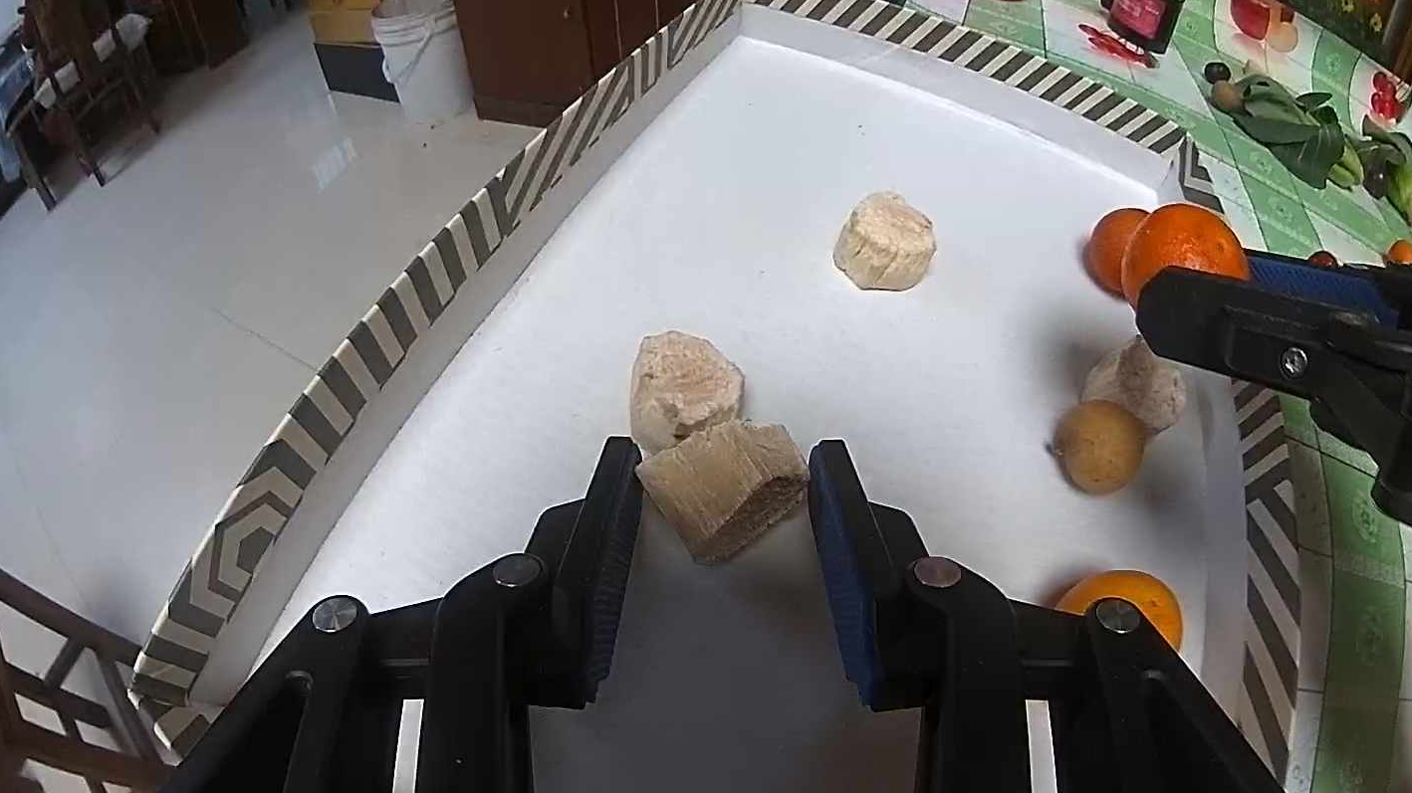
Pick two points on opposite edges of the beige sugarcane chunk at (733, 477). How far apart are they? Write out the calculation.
Actual size ~ 2.7 cm
Endpoints: (668, 519), (793, 440)
Size in pixels = sqrt((793 - 668)**2 + (519 - 440)**2) = 148 px
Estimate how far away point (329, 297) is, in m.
1.174
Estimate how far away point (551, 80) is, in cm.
144.0
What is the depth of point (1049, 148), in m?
0.241
